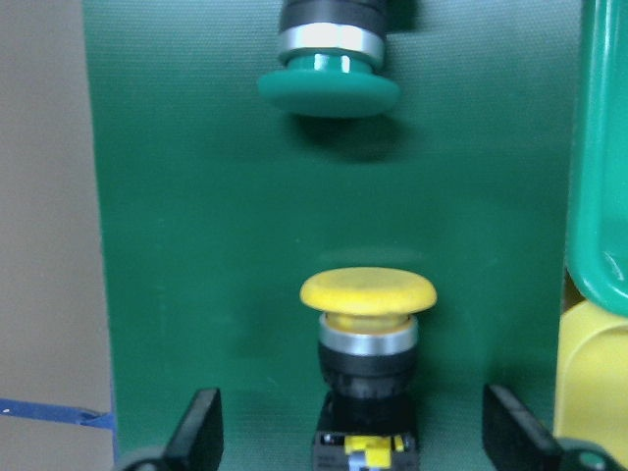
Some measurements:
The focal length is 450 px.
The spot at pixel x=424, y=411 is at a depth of 15.1 centimetres.
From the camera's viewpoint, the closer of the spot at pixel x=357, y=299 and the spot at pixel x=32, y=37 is the spot at pixel x=357, y=299.
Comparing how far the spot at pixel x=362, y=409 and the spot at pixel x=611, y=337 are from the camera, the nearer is the spot at pixel x=362, y=409.
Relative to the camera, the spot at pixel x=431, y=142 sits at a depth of 13.8 centimetres.
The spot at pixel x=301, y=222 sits 14.7 centimetres from the camera.
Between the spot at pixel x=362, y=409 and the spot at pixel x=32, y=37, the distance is 22.6 centimetres.
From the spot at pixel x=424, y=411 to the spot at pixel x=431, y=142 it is 8.8 centimetres.
